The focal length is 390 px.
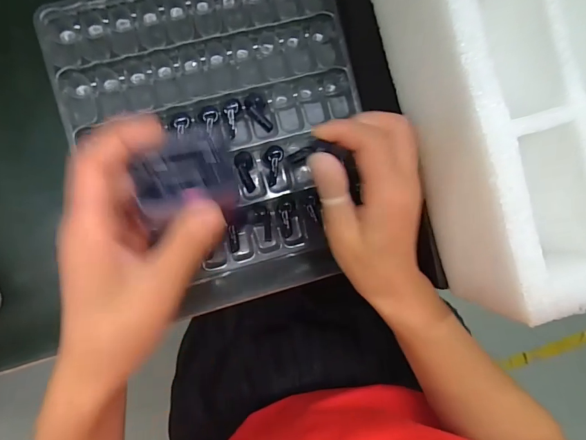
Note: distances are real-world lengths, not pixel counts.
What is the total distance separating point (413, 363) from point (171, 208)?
0.775ft

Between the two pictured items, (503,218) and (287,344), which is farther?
(287,344)

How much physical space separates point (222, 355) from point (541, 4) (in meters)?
0.422

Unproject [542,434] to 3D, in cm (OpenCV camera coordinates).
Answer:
(19.9, 17.1, 31.8)

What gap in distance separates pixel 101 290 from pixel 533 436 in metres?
0.343

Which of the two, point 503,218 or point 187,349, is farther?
point 187,349

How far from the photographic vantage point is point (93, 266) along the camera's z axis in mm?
203

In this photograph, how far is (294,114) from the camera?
35.5 centimetres

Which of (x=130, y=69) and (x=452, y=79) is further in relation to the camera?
(x=130, y=69)

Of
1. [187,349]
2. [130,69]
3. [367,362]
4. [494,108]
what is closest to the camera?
[494,108]

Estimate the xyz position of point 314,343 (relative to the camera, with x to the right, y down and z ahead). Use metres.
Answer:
(0.024, 0.140, 0.447)

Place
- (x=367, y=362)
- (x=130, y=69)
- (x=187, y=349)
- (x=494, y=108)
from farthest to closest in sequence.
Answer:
(x=187, y=349) → (x=367, y=362) → (x=130, y=69) → (x=494, y=108)

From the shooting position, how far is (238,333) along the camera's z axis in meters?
0.454

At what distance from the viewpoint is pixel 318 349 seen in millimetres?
441

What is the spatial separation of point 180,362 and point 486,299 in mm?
365

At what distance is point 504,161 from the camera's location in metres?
0.222

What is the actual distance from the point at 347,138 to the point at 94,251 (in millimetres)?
165

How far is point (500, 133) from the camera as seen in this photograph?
0.726 feet

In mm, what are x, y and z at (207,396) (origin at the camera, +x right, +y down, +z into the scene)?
(-95, 195, 434)

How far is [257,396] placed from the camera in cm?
41.0

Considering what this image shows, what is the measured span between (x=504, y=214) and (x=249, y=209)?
0.658 feet

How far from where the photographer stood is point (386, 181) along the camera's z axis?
0.255 m

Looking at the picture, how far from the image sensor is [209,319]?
48.3cm
